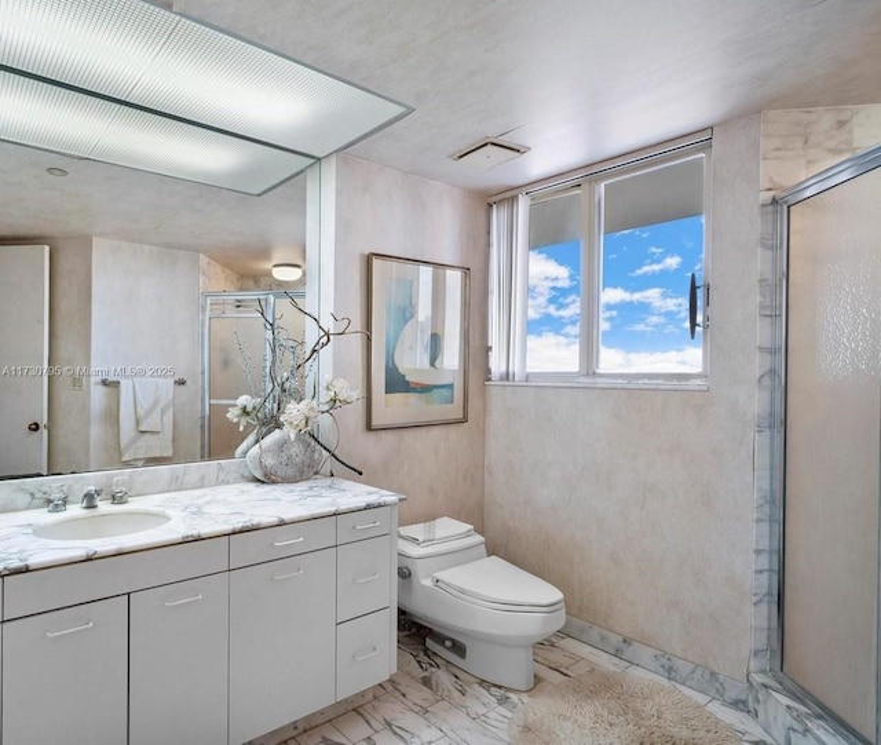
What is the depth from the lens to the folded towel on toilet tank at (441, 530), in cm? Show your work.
Edge pixels: (403, 539), (469, 523)
Actual span parallel to the image plane ≈ 32.4 cm
Span in the image = √((469 - 403)² + (539 - 523)²) = 68 px
Focal length ≈ 550 px
Depth = focal length · actual span / span in the image = 550 · 32.4 / 68 = 262.1 cm
